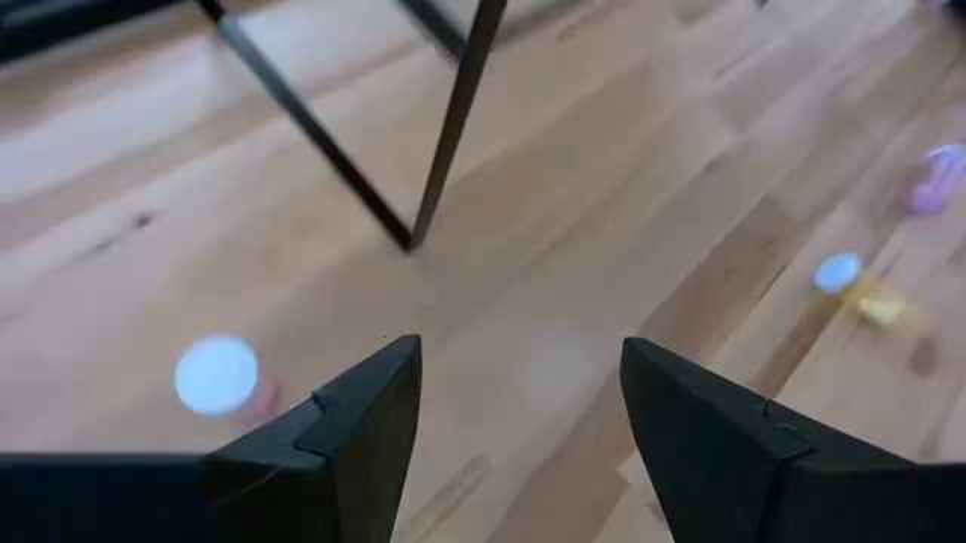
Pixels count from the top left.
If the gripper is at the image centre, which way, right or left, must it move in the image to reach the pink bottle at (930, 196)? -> Right
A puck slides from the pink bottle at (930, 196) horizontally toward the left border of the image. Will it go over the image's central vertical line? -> Yes
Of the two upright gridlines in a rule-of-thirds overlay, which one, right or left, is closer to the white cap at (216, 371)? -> Left
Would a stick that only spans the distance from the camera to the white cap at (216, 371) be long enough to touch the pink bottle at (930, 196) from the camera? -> No
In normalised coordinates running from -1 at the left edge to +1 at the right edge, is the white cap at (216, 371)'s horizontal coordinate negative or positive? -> Negative
